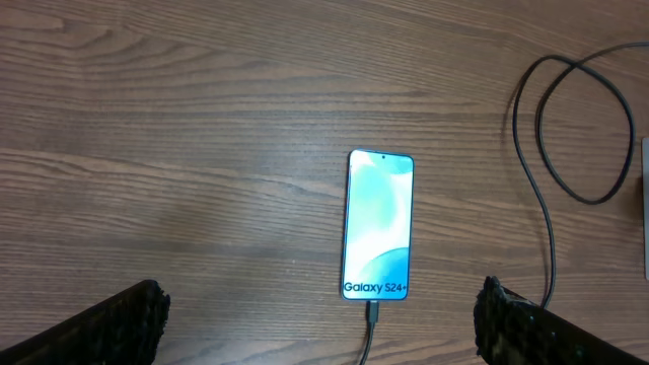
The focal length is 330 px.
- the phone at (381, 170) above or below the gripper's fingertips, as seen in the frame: above
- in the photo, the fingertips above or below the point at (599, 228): below
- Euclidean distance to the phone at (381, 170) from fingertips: 27.3cm
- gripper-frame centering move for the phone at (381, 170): 6.1cm right, 7.3cm down
